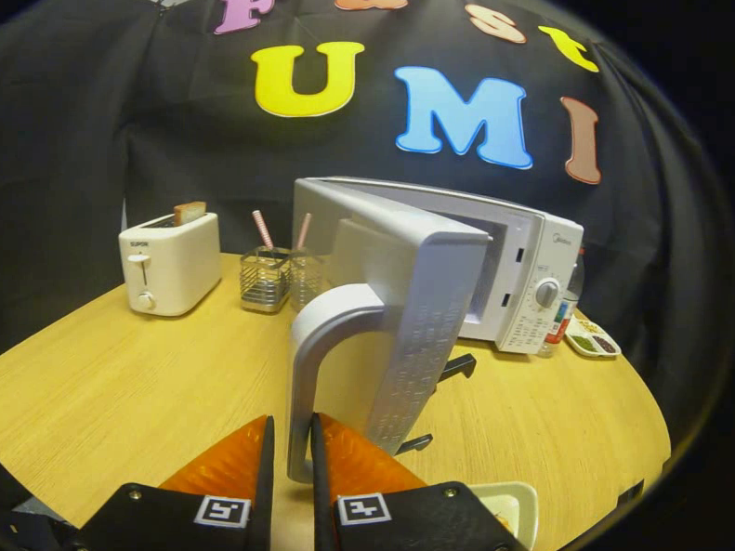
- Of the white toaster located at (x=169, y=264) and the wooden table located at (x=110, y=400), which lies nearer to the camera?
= wooden table
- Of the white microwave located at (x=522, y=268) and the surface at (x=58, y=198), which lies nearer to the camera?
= white microwave located at (x=522, y=268)
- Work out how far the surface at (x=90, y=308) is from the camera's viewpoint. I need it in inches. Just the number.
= 16.8
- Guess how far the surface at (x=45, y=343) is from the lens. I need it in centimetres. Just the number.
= 28.2
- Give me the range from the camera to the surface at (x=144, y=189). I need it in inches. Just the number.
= 29.2
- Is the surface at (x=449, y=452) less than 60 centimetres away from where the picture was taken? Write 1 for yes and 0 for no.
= 1
